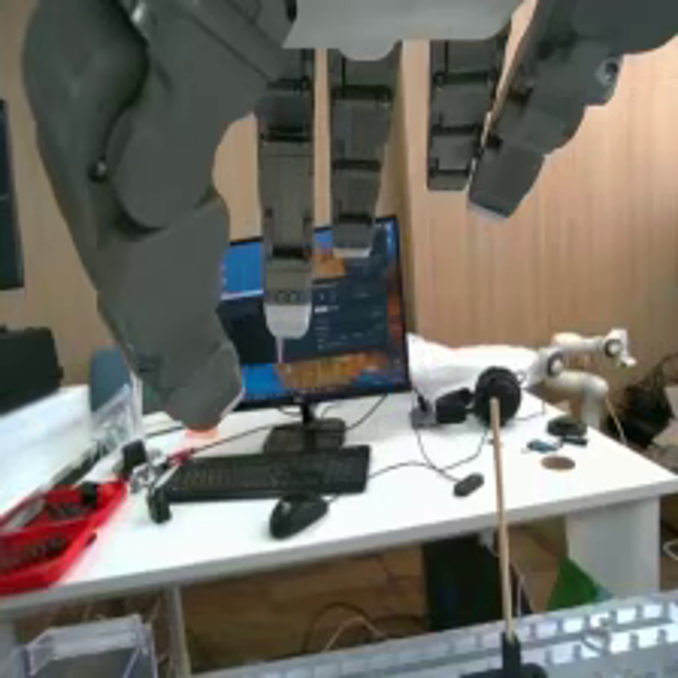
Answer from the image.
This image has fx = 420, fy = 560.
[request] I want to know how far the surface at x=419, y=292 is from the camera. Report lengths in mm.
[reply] The camera is separated from the surface at x=419, y=292 by 2513 mm.
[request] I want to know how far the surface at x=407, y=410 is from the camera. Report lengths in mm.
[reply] The camera is separated from the surface at x=407, y=410 by 1157 mm.
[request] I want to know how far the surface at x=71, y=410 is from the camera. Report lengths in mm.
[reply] The camera is separated from the surface at x=71, y=410 by 1165 mm.
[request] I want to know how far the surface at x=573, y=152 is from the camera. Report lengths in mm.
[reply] The camera is separated from the surface at x=573, y=152 by 2556 mm.
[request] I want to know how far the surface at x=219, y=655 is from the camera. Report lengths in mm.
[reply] The camera is separated from the surface at x=219, y=655 by 1564 mm.
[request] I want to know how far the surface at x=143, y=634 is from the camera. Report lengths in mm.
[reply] The camera is separated from the surface at x=143, y=634 by 329 mm.
